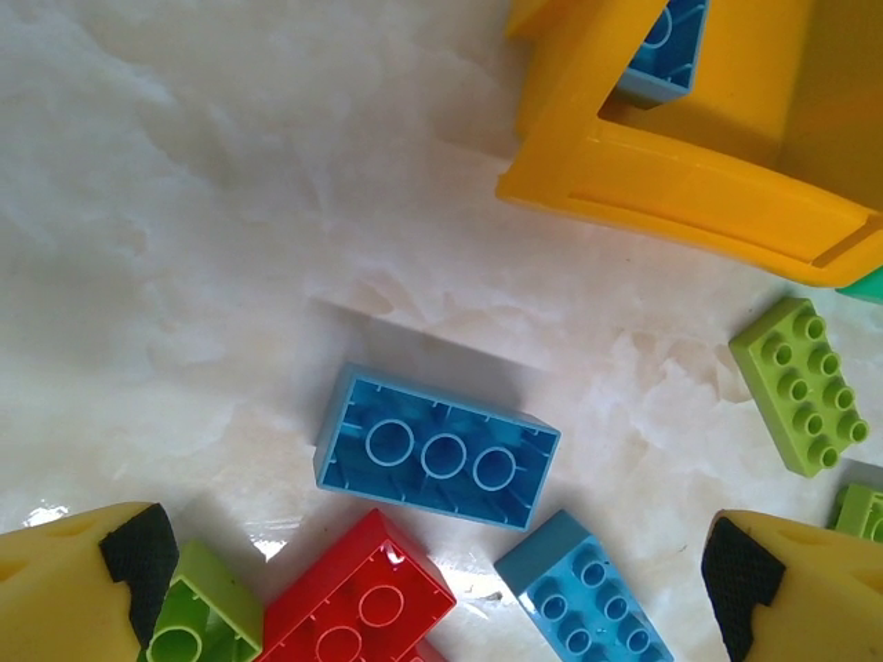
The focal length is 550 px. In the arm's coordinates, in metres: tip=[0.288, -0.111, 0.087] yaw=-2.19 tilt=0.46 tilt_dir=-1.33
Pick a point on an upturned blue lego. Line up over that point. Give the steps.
Upturned blue lego: pixel (439, 448)
Where the gripper would land: (372, 439)
Error right in the image: about 0.020 m
Error up in the image: about -0.005 m
Image right, in the arm's axes = (cos(yaw), sin(yaw)) = (cos(-2.19), sin(-2.19)) = (-0.580, -0.814)
Image up, in the arm's axes = (-sin(yaw), cos(yaw)) = (0.814, -0.580)
Move = error right * image right + error up * image up = 0.020 * (-0.580, -0.814) + (-0.005) * (0.814, -0.580) = (-0.016, -0.013) m
New position = tip + move = (0.288, -0.111) + (-0.016, -0.013) = (0.272, -0.124) m
Length of the move = sqrt((-0.016)^2 + (-0.013)^2) = 0.021 m
Lined up before the move (within 0.02 m)? 0.021 >= 0.02, so no
